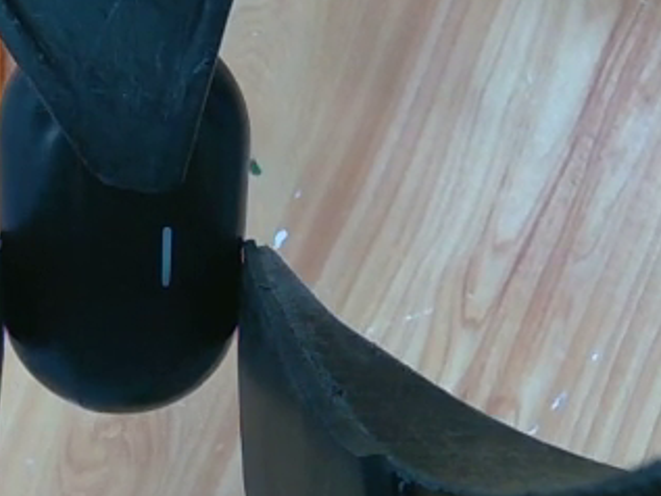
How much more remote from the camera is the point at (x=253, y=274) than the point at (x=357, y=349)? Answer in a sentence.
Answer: Compared with the point at (x=357, y=349), the point at (x=253, y=274) is farther from the lens by 24 mm.
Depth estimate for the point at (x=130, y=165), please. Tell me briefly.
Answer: The depth at the point at (x=130, y=165) is 118 mm.
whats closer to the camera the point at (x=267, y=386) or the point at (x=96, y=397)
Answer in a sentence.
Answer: Depth-wise, of the point at (x=267, y=386) and the point at (x=96, y=397), the nearer is the point at (x=267, y=386).
